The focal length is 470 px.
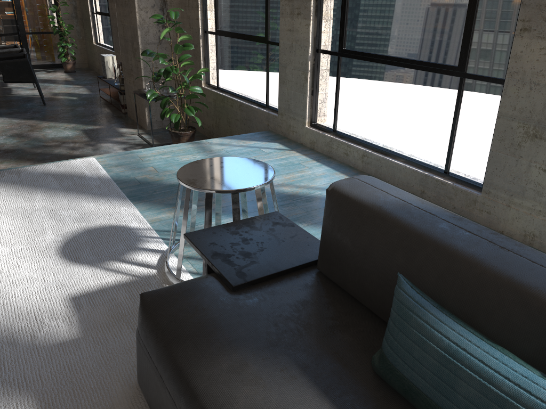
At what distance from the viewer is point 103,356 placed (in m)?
1.73

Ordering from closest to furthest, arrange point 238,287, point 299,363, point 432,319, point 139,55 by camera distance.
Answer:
point 432,319 < point 299,363 < point 238,287 < point 139,55

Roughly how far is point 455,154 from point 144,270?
1983 mm

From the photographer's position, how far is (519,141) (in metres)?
2.50

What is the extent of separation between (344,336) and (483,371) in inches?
17.0

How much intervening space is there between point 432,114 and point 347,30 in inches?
39.5

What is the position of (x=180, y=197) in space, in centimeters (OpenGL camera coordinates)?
(-45, 3, -228)

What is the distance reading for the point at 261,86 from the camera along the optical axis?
15.7 feet

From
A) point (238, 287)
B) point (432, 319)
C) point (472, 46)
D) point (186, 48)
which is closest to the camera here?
point (432, 319)

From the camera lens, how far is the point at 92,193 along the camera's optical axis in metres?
3.14

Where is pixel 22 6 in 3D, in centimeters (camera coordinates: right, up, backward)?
(-561, 444, -1057)

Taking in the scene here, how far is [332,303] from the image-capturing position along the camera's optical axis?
1.43m

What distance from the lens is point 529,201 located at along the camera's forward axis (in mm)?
2516

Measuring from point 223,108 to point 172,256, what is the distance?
3.39 m

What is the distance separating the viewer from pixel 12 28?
414 inches

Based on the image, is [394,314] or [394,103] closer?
[394,314]

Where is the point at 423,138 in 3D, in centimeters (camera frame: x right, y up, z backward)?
(100, 44, -314)

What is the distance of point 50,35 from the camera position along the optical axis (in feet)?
36.3

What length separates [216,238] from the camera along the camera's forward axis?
176 centimetres

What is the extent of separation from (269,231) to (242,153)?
88.1 inches

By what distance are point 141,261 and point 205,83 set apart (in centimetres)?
398

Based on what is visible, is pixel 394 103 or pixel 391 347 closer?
pixel 391 347
